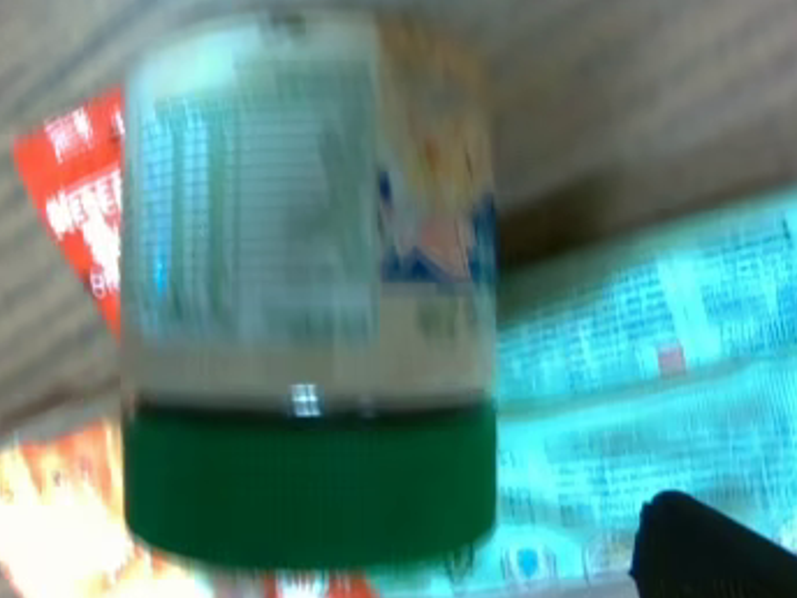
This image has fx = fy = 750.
Operator: Would the tool's pointing direction hit within 0.043 m of the teal packet?
Options: Yes | No
Robot: No
Operator: Would the tool's pointing direction hit within 0.043 m of the jar?
Options: No | Yes
Robot: Yes
Operator: Would the tool's pointing direction hit within 0.02 m of the green lid?
Options: No | Yes
Robot: Yes
Operator: Give the along-axis distance from the fingertip plane to the teal packet.
Options: 0.015 m | 0.062 m | 0.030 m | 0.007 m
Robot: 0.062 m
Operator: How far forward, along the gripper's axis, is the green lid from the tips of the jaws?
Robot: 0.012 m.
Operator: depth from camera for the jar
Options: 0.056 m | 0.108 m | 0.029 m
Robot: 0.108 m
